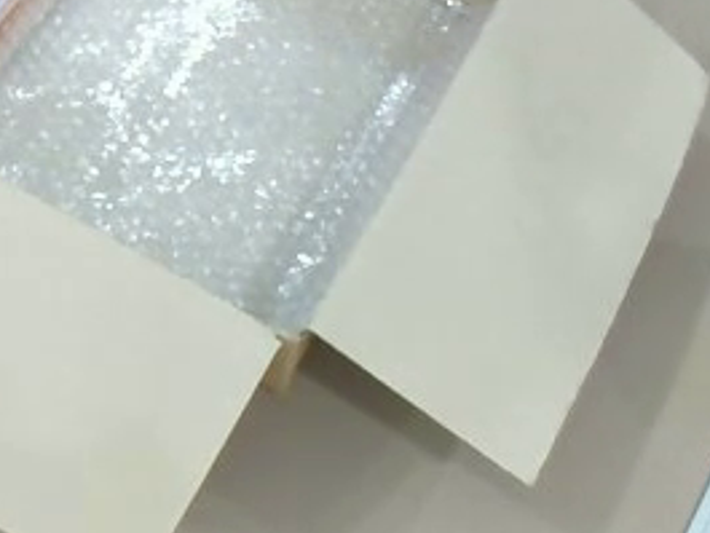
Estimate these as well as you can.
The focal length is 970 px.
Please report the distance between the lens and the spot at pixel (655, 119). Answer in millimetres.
That's 469 millimetres.
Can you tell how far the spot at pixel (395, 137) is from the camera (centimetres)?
Its depth is about 50.6 centimetres.
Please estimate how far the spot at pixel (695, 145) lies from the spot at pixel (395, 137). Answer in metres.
Roughly 0.189 metres in a straight line.
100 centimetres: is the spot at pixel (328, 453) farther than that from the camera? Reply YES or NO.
NO
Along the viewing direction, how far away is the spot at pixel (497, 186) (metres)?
Roughly 0.423 metres.
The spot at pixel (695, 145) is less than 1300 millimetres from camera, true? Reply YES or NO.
YES
